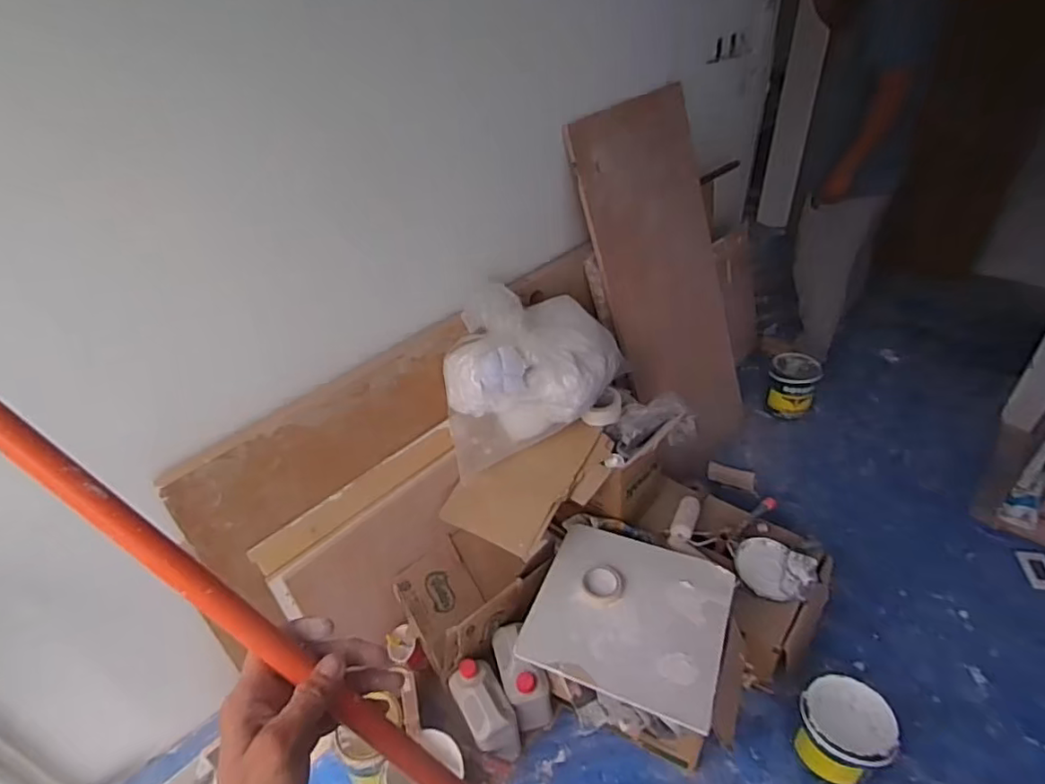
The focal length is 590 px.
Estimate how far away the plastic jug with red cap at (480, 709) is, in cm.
137.8
